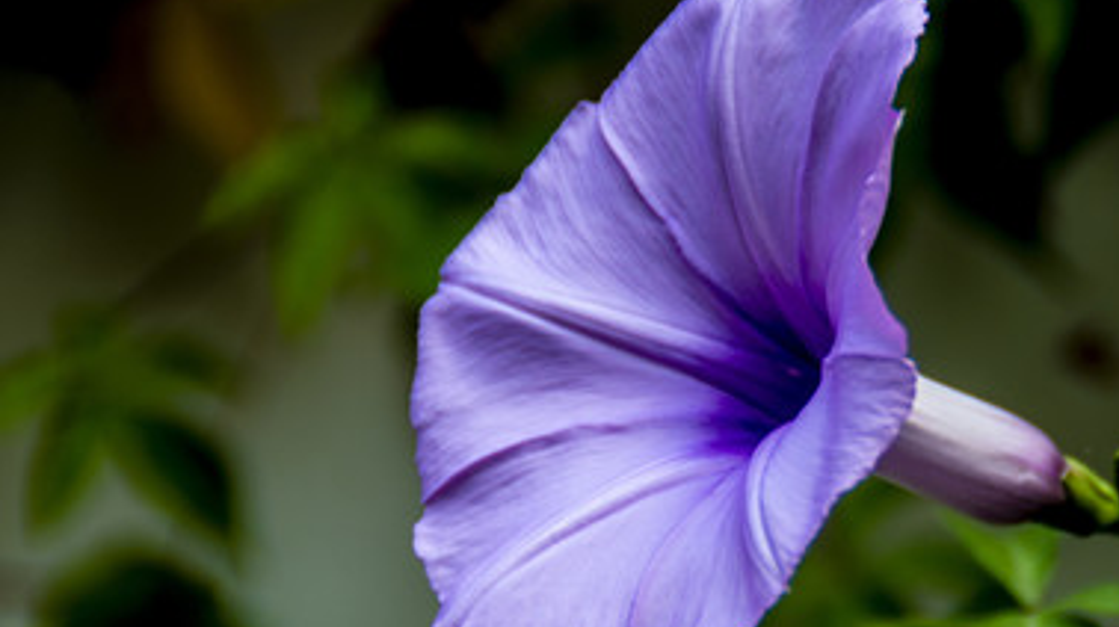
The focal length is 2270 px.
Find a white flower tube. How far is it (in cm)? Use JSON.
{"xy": [975, 456], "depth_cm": 24.2}
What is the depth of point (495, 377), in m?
0.260
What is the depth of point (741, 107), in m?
0.241
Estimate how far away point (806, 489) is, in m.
0.211
